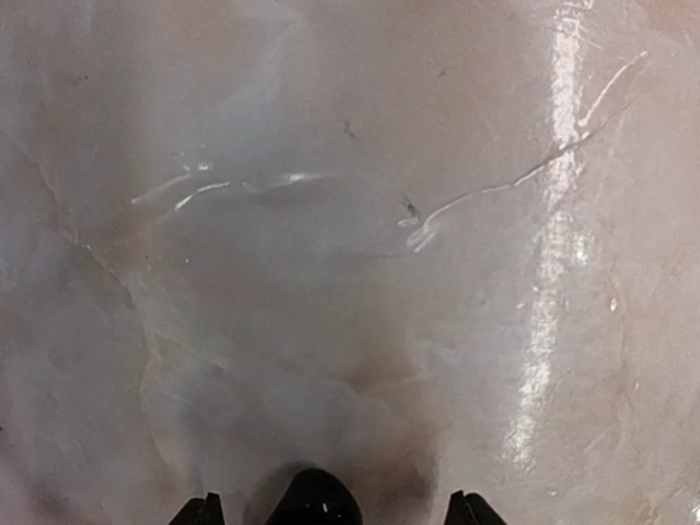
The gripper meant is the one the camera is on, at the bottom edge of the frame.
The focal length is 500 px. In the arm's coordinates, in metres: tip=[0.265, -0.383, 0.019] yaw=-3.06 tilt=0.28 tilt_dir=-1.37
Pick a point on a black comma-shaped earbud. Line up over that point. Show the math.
Black comma-shaped earbud: at (316, 505)
Spot straight below the gripper: (335, 496)
Error right in the image ≈ -0.004 m
Error up in the image ≈ -0.003 m
Image right, in the arm's axes = (cos(yaw), sin(yaw)) = (cos(-3.06), sin(-3.06)) = (-0.997, -0.082)
Image up, in the arm's axes = (-sin(yaw), cos(yaw)) = (0.082, -0.997)
Move = error right × image right + error up × image up = -0.004 × (-0.997, -0.082) + (-0.003) × (0.082, -0.997) = (0.004, 0.003) m
Target = tip + move = (0.265, -0.383) + (0.004, 0.003) = (0.269, -0.380) m
Length of the move = √(0.004² + 0.003²) = 0.005 m
Lined up before moving (within 0.02 m)? 0.005 < 0.02, so yes
